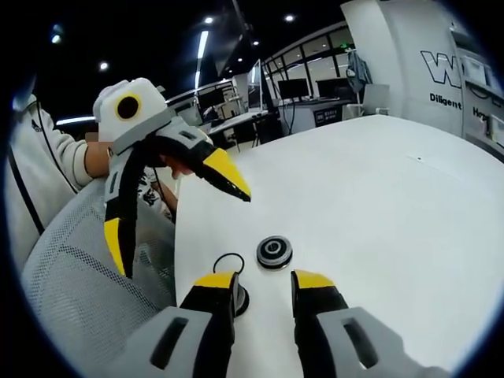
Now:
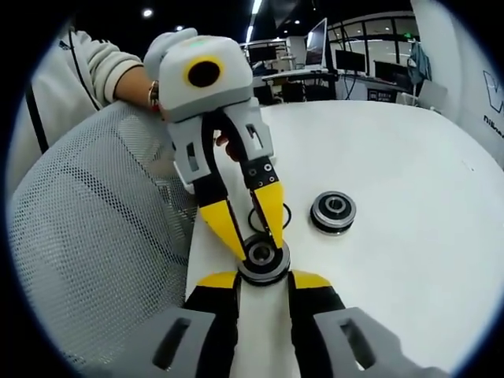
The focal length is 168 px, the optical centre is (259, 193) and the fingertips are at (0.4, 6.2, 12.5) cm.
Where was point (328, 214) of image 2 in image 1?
[270, 255]
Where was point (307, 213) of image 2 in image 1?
[255, 258]
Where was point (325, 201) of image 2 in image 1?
[265, 246]
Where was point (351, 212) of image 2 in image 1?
[287, 250]
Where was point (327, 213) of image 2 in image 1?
[269, 255]
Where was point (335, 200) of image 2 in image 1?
[273, 244]
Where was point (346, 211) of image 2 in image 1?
[283, 250]
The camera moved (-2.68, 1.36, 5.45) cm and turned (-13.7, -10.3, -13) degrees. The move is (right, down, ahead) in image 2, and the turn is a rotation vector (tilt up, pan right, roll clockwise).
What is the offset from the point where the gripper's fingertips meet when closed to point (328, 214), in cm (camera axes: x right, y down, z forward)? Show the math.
In image 1: (270, 255)
Lens distortion: too large to triangulate
Depth by eye ~ 13.6 cm
Right of the camera ~ 6.0 cm
Down from the camera ~ 1.8 cm
From the fingertips = (right, down, depth) - fingertips = (6.0, 1.8, 13.6) - (0.4, 6.2, 12.5) = (5.6, -4.4, 1.1) cm
Is that point where the fingertips would close? no
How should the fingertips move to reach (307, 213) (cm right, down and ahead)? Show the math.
In image 1: (255, 258)
Lens distortion: small
With the camera's turn undone = (255, 258) rotated by (13.7, 10.3, 13) degrees = (275, 216)
Disparity in x = 275 - 307 = -32 px
Pixels from centre = 275 - 259 = 16 px
Depth = (focal length * move right - pixels from centre * move ahead) / disparity = (168 * (-2.68) - 16 * 5.45) / (-32) = (-450.24 - 87.2) / (-32) = -537.44 / (-32) = 16.8 cm
Right of the camera = (x - centre x) * depth / focal length = (307 - 259) * 16.8 / 168 = 4.8 cm
Down from the camera = (y - centre y) * depth / focal length = (213 - 193) * 16.8 / 168 = 2.0 cm
From the fingertips = (right, down, depth) - fingertips = (4.8, 2.0, 16.8) - (0.4, 6.2, 12.5) = (4.4, -4.2, 4.3) cm
Is that point where the fingertips would close? no
